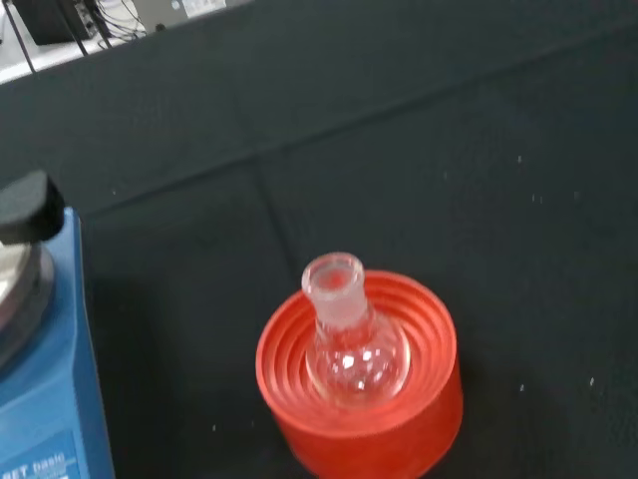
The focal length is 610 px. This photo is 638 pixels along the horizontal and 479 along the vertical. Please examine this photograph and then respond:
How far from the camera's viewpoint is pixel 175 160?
526 mm

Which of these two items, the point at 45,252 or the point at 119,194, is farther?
the point at 119,194

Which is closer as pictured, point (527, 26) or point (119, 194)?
point (119, 194)

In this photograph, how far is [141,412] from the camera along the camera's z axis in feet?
1.114

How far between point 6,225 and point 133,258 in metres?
0.146

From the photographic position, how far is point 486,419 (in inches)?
11.65

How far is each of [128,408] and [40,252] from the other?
0.098m

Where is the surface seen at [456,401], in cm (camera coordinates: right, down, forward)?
(6.2, 7.4, 28.1)

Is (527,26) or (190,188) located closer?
(190,188)

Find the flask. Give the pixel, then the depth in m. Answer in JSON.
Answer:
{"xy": [351, 351], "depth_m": 0.274}

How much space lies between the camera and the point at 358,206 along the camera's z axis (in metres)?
0.433

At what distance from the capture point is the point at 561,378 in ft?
0.998

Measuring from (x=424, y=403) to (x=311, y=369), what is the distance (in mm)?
57

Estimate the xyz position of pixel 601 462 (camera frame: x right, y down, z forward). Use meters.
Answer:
(0.123, 0.098, 0.270)

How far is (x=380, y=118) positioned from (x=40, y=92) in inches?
16.06

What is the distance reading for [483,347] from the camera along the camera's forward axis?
12.83 inches

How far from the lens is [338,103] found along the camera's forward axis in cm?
54.2

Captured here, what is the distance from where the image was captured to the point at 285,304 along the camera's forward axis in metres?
0.310
